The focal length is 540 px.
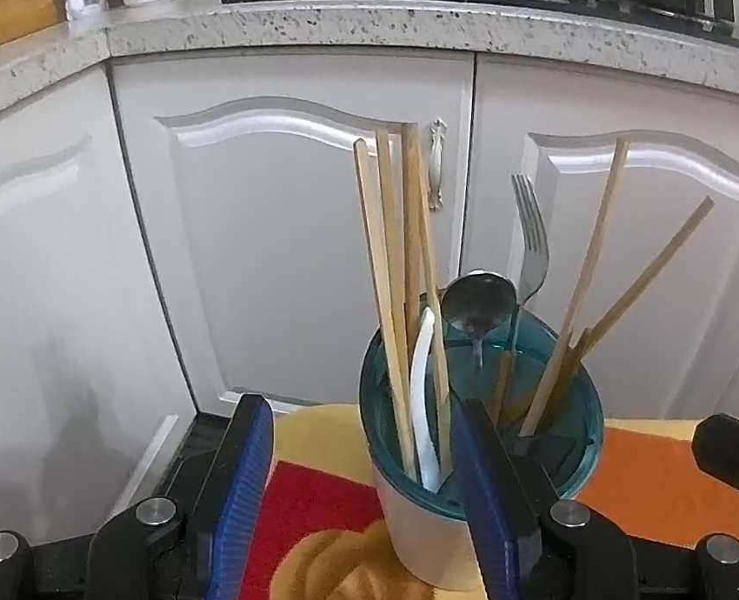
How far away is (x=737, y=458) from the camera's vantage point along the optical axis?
0.123 meters

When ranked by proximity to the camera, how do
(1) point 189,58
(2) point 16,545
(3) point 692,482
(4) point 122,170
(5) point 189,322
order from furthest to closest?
(5) point 189,322 > (4) point 122,170 > (1) point 189,58 > (3) point 692,482 > (2) point 16,545

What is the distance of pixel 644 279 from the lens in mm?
229

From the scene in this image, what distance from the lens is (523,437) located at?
11.14 inches

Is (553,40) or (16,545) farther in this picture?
(553,40)

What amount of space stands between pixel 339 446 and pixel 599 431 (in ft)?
0.651

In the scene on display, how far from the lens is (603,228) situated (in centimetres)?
23.3

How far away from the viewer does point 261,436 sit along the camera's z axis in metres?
0.110

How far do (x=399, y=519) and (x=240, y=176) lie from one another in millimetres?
511

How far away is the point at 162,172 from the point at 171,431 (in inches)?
18.27

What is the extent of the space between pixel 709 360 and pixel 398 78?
0.579 meters

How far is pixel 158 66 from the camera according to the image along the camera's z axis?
1.865 feet

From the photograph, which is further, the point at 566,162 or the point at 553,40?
the point at 566,162

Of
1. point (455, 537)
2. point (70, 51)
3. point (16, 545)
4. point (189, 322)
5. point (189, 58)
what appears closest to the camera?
point (16, 545)

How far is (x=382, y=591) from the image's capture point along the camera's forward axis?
0.950 feet

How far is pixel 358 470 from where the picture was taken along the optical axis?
1.197 ft

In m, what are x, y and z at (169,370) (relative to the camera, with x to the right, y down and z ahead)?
(-0.339, 0.120, 0.864)

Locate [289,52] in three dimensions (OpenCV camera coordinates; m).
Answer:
(-0.086, -0.268, 0.533)

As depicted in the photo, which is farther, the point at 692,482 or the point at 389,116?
the point at 389,116

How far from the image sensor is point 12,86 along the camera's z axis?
1.349ft

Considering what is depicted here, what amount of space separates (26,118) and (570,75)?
1.882 ft

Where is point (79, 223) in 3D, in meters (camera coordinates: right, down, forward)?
(-0.360, -0.093, 0.593)

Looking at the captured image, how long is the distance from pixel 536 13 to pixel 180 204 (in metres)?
0.511
